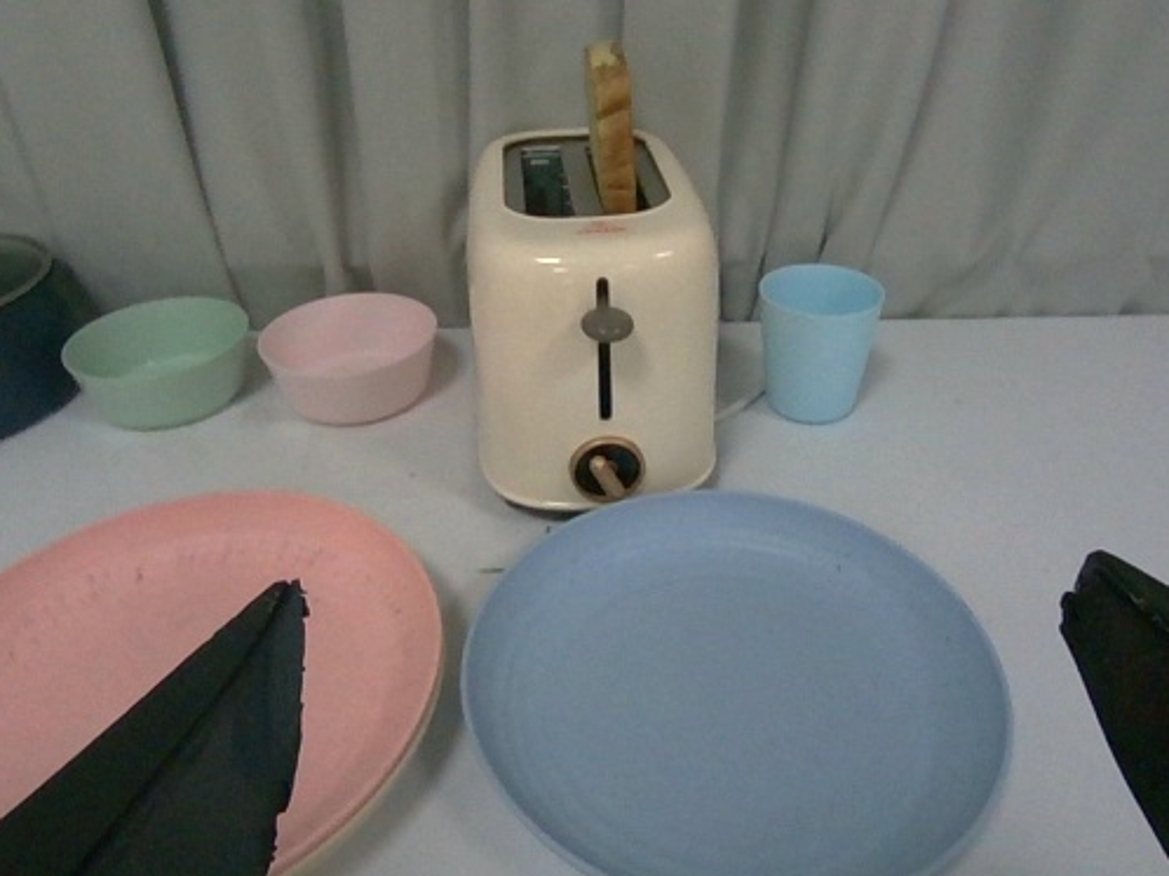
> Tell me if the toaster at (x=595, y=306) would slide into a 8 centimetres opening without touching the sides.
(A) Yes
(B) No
B
